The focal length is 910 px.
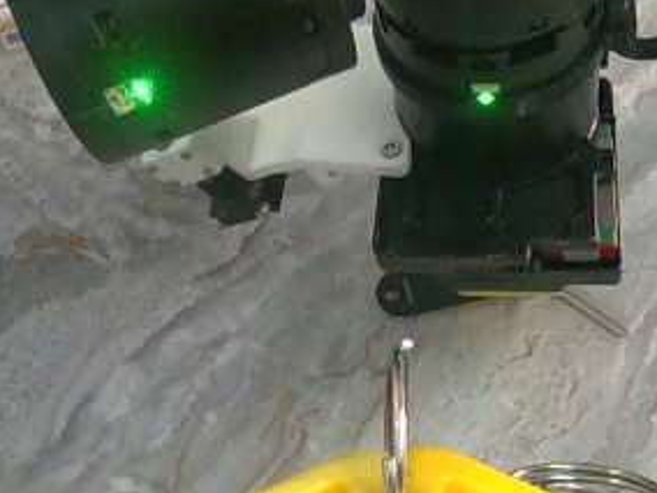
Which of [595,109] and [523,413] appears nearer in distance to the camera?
[595,109]

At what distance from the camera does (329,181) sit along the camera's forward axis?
0.395 m

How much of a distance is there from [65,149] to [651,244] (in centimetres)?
26.7

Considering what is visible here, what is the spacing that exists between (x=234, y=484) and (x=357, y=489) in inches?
9.26

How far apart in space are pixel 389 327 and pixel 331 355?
0.079 feet

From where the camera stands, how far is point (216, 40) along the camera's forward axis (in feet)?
0.564

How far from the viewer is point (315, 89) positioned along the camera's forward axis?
266 mm

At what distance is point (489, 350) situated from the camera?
0.330 metres

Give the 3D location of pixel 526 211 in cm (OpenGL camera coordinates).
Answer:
(5.4, 1.0, -24.4)

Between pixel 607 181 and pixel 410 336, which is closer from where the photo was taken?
pixel 607 181

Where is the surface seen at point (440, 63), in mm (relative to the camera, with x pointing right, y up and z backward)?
(27, 44, -213)

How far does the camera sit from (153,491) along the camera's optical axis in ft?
1.024

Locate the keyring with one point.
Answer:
(399,420)

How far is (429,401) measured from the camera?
0.320 meters

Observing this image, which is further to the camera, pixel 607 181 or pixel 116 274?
pixel 116 274

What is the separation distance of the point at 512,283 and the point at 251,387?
120mm

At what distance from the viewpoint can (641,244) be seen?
0.351m

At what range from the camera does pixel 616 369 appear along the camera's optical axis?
0.318 metres
